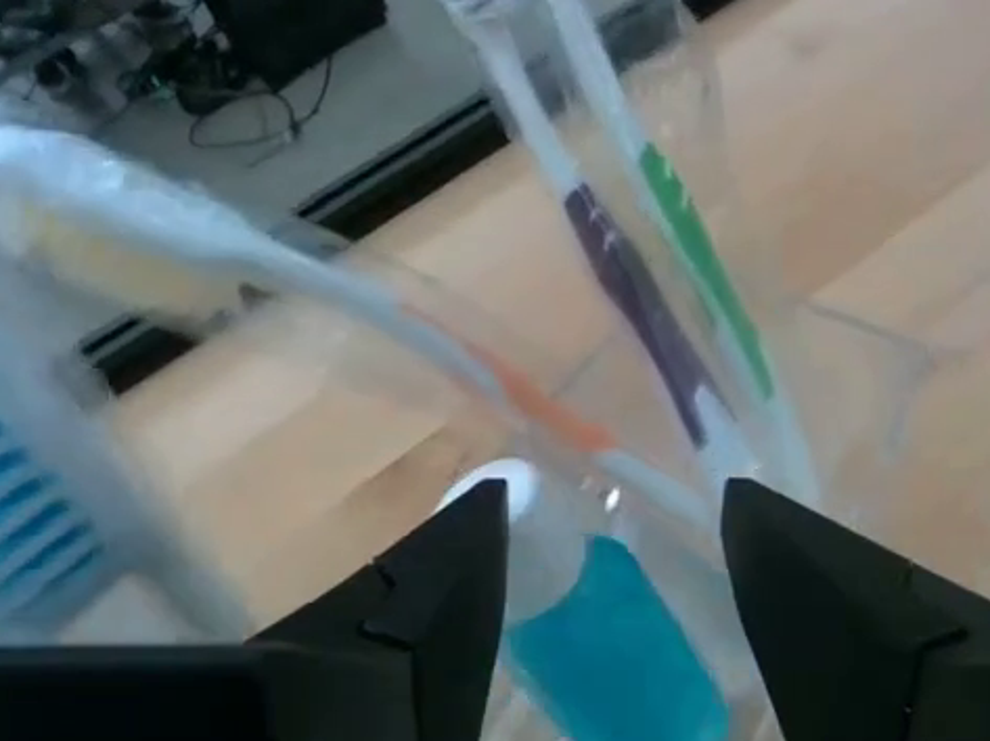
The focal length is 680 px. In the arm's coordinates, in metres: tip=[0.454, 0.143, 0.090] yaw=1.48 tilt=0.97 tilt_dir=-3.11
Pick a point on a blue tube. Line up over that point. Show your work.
Blue tube: at (605, 641)
Spot straight below the gripper: (621, 543)
Offset right in the picture ≈ -0.004 m
Offset up in the picture ≈ -0.015 m
Picture right, in the arm's axes = (cos(yaw), sin(yaw)) = (cos(1.48), sin(1.48)) = (0.091, 0.996)
Picture up, in the arm's axes = (-sin(yaw), cos(yaw)) = (-0.996, 0.091)
Move = offset right × picture right + offset up × picture up = -0.004 × (0.091, 0.996) + (-0.015) × (-0.996, 0.091) = (0.015, -0.005) m
New position = tip + move = (0.454, 0.143) + (0.015, -0.005) = (0.469, 0.138) m
Distance to move = √(0.015² + (-0.005)²) = 0.016 m
Lined up already (within 0.02 m)? 0.016 < 0.02, so yes
